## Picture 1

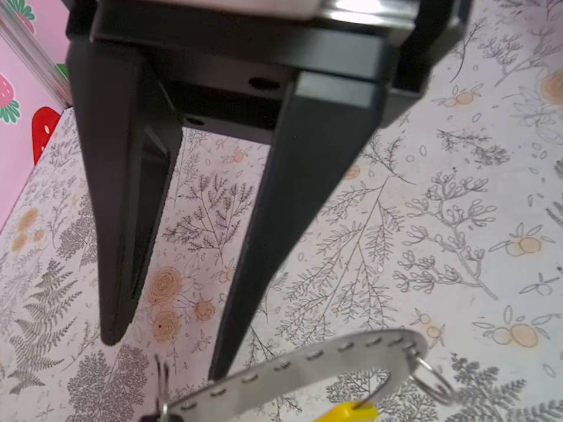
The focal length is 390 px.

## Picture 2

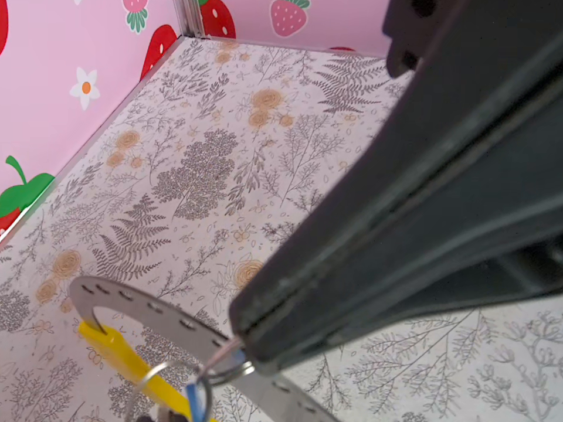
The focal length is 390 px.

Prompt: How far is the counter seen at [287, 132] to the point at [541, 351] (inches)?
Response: 13.1 inches

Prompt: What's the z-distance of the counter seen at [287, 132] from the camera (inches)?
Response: 22.3 inches

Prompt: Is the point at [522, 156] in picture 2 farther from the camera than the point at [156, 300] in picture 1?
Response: nope

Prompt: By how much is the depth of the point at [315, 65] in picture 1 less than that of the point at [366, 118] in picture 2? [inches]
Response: 18.8 inches

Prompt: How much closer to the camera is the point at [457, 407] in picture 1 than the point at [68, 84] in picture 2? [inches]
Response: 11.3 inches

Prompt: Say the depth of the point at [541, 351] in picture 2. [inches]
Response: 15.7 inches

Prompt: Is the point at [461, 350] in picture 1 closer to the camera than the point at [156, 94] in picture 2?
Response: yep

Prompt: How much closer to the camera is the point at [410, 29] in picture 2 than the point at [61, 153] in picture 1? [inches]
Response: 18.5 inches

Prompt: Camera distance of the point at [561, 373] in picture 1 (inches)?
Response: 10.4 inches

